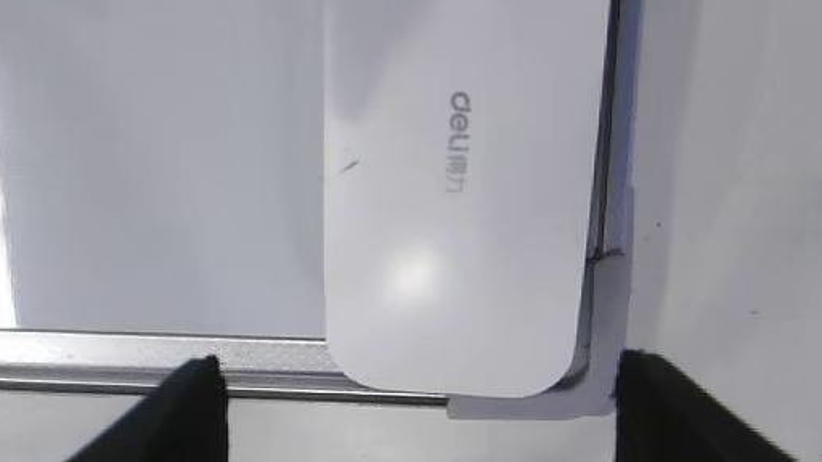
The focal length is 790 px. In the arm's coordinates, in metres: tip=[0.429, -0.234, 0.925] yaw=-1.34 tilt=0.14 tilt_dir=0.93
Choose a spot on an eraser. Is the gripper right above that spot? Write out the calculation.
Eraser: at (461, 158)
Where the gripper would land: (437, 259)
Gap right in the image ≈ 0.006 m
Gap up in the image ≈ 0.024 m
Image right, in the arm's axes = (cos(yaw), sin(yaw)) = (cos(-1.34), sin(-1.34)) = (0.229, -0.973)
Image up, in the arm's axes = (-sin(yaw), cos(yaw)) = (0.973, 0.229)
Move = gap right × image right + gap up × image up = 0.006 × (0.229, -0.973) + 0.024 × (0.973, 0.229) = (0.025, 0.000) m
Target = tip + move = (0.429, -0.234) + (0.025, 0.000) = (0.454, -0.234) m
Length of the move = √(0.025² + 0.000²) = 0.025 m
Lined up (within 0.02 m)? 0.025 ≥ 0.02, so no
